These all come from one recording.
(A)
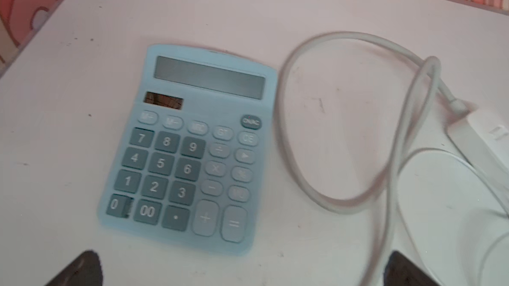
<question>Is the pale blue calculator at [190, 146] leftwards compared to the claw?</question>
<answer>yes</answer>
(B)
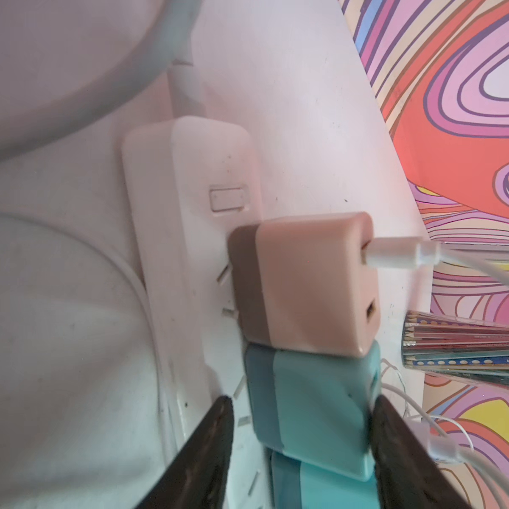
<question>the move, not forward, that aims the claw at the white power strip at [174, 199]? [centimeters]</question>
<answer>left by 3.8, up by 6.2</answer>
